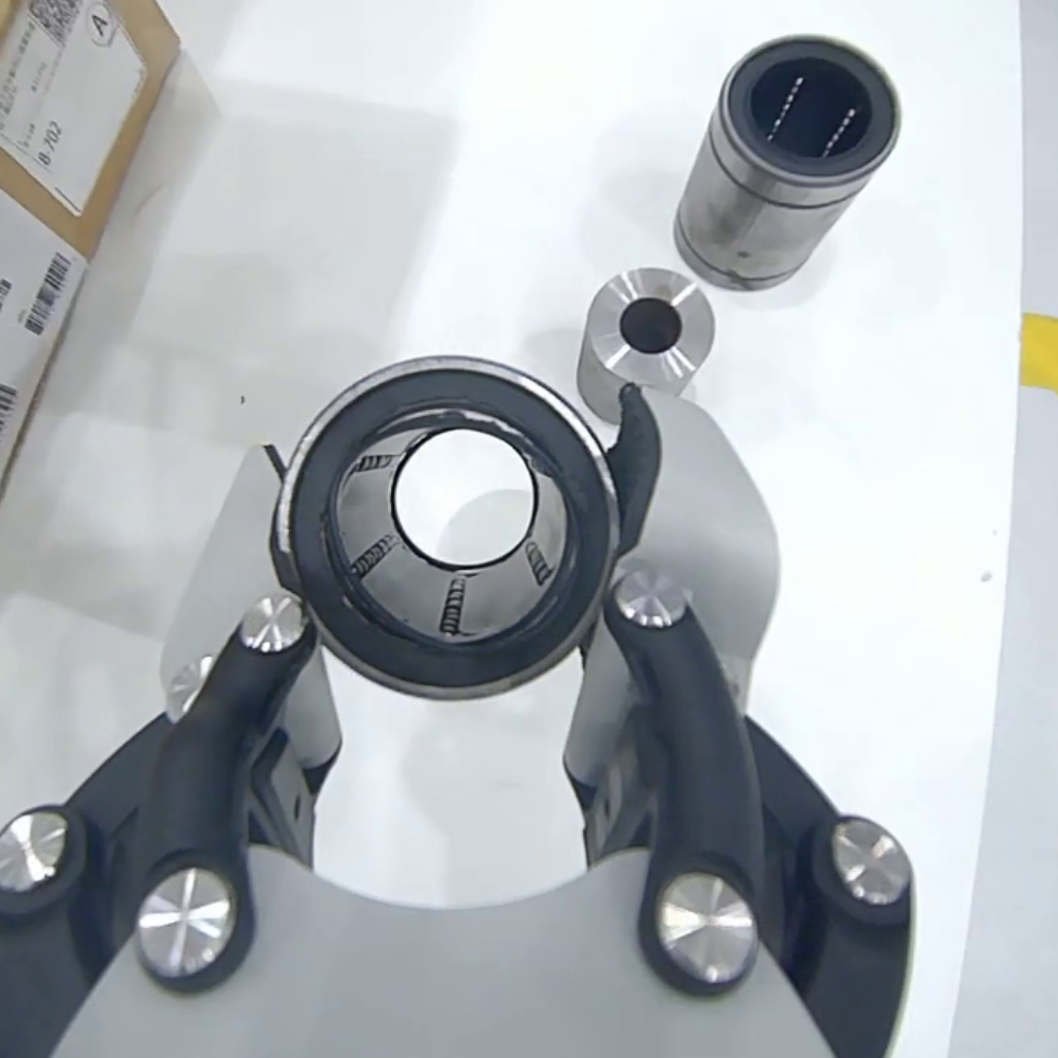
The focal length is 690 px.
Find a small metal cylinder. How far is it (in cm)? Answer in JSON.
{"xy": [645, 338], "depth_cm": 21.2}
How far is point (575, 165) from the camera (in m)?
0.27
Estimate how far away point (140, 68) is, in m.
0.28
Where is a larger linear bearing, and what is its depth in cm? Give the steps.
Pixel: (785, 158)
Endpoints: (712, 112), (845, 212)
Size in the image = sqrt((845 - 712)^2 + (212 - 112)^2) = 166 px
True size ≈ 4.9 cm
Distance = focal length * true size / size in the image = 690 * 4.9 / 166 = 20.4 cm
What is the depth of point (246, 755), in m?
0.08
